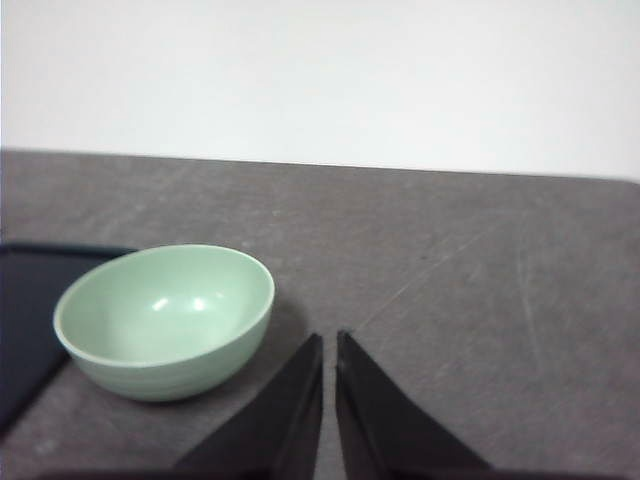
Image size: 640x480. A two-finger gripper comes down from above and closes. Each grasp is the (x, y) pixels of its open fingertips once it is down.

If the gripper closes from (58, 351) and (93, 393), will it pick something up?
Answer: No

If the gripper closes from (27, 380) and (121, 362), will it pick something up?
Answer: Yes

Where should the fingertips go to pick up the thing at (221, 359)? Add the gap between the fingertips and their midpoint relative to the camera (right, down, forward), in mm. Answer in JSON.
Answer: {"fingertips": [[26, 361], [129, 340]], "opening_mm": 60, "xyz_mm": [-160, 72, 292]}

